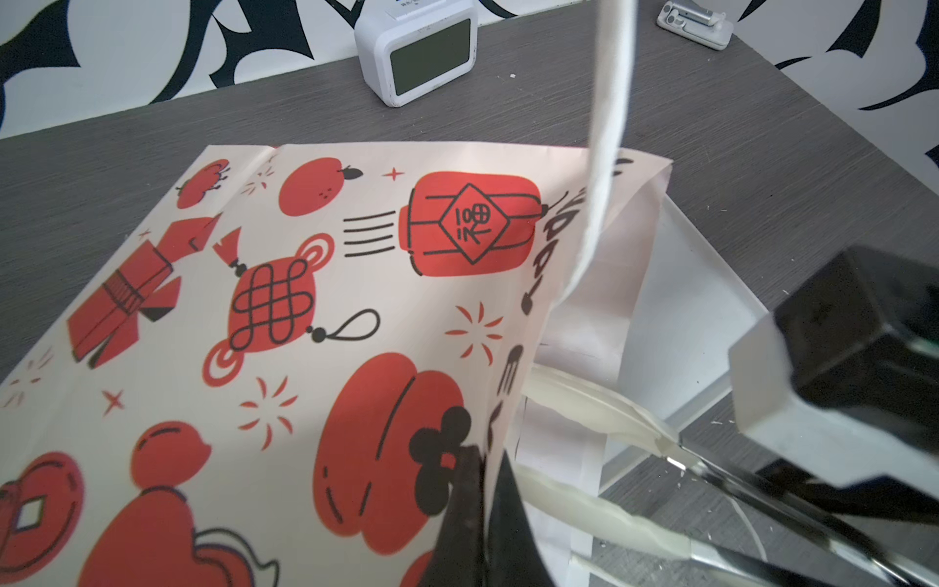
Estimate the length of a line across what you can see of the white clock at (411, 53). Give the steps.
Actual size ≈ 14.0 cm
Edge pixels: (358, 53), (476, 53)
Apparent size = 476 − 358 = 118 px
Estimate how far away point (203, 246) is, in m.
0.21
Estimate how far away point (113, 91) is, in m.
0.36
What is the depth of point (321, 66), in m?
0.40
